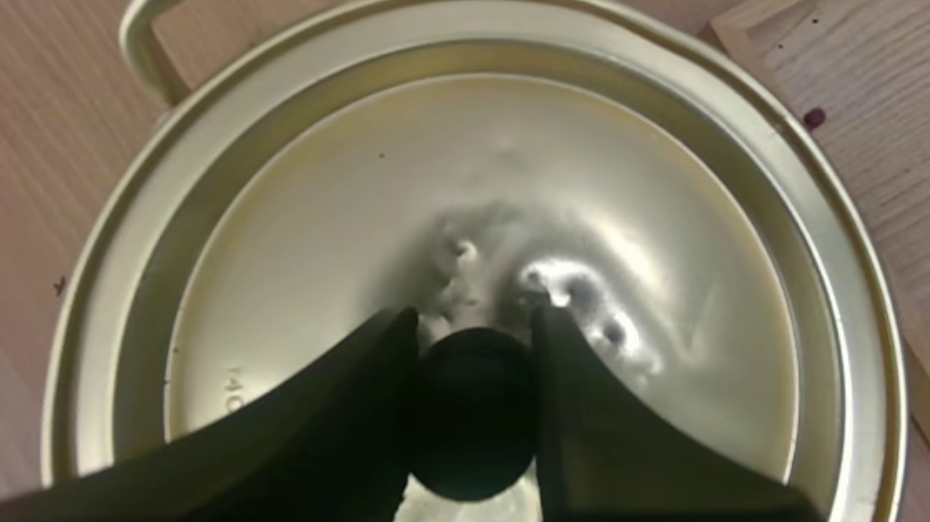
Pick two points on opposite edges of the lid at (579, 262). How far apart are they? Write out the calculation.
Real size ≈ 16.4 cm
Endpoints: (106, 210), (888, 297)
Size in the image = √((888 - 106)² + (297 - 210)²) = 787 px
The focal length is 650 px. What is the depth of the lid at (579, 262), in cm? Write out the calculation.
Distance from the camera = focal length · real size / size in the image = 650 · 16.4 / 787 = 13.5 cm
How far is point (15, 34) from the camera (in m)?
0.210
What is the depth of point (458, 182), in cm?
13.9
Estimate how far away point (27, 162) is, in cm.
20.5
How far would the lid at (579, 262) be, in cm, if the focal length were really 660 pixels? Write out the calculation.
Distance from the camera = focal length · real size / size in the image = 660 · 16.4 / 787 = 13.8 cm
